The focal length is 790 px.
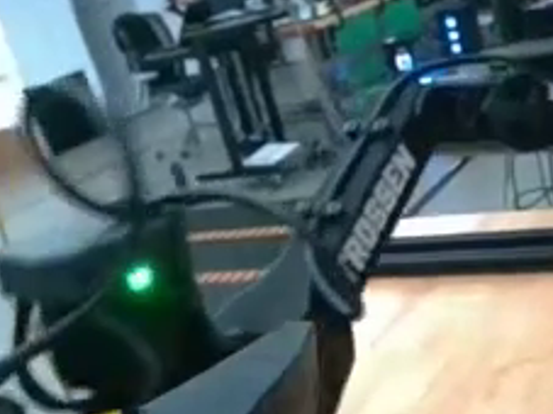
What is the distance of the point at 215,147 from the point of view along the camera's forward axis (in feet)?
15.484

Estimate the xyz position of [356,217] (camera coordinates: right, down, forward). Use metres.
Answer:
(0.046, 0.006, 0.442)

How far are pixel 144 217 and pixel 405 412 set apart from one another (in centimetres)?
37.0

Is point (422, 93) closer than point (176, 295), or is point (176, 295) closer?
point (176, 295)

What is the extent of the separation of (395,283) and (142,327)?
1.871ft

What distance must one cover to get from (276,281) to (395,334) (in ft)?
1.230

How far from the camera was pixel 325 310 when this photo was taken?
0.413 m

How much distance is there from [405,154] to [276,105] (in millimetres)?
4329

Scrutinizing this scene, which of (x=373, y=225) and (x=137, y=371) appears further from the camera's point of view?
(x=373, y=225)

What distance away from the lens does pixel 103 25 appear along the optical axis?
542.7cm

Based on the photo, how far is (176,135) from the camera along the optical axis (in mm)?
4810

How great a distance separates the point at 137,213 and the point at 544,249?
588 millimetres

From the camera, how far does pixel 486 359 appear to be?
67.4 cm

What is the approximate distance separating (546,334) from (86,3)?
16.848ft

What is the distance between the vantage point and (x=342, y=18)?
471.6 centimetres

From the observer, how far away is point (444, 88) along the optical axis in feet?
1.629

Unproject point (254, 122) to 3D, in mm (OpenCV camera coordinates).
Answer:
(-108, -482, 4658)

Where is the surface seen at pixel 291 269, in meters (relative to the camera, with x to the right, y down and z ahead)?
(0.009, 0.033, 0.420)

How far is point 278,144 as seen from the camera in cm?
457.4

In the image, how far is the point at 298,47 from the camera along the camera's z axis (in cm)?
472.0

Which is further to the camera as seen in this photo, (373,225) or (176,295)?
(373,225)
